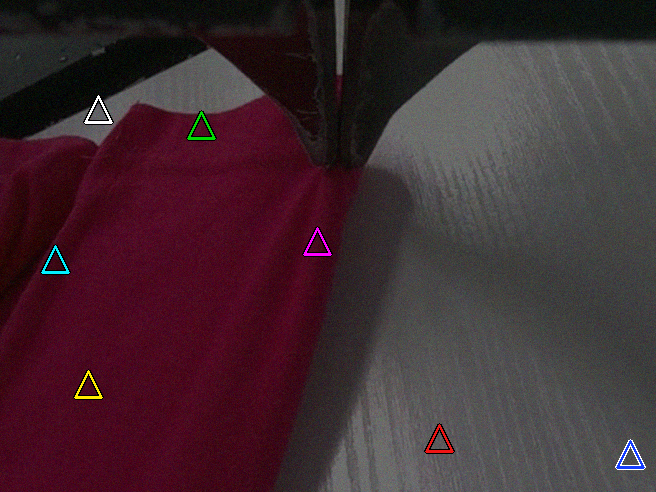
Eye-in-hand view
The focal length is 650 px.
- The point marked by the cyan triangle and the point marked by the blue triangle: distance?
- distance from the point marked by the cyan triangle to the point marked by the blue triangle is roughly 155 mm
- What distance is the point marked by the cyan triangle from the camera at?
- Looking through the camera, the point marked by the cyan triangle is about 178 mm away.
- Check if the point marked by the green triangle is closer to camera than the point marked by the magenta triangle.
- No.
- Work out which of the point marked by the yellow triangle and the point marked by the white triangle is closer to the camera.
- Of the point marked by the yellow triangle and the point marked by the white triangle, the lower depth value goes to the point marked by the yellow triangle.
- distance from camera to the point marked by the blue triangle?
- From the lens, the point marked by the blue triangle is about 99 mm away.
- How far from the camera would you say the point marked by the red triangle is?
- Relative to the camera, the point marked by the red triangle sits at a depth of 114 mm.
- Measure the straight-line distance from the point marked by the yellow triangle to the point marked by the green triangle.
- The point marked by the green triangle lies at a distance from the point marked by the yellow triangle of about 82 mm.
